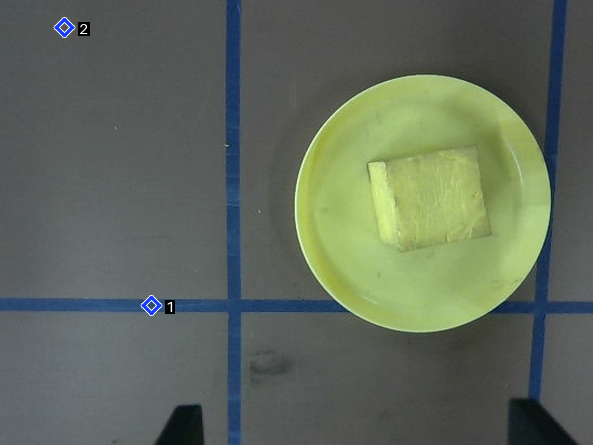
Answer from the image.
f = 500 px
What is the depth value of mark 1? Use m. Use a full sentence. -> In camera coordinates, mark 1 has a depth of 0.378m.
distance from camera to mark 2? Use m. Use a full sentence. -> In camera coordinates, mark 2 has a depth of 0.354m.
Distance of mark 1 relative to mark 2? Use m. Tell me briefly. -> Straight-line distance, mark 2 to mark 1: 0.206m.
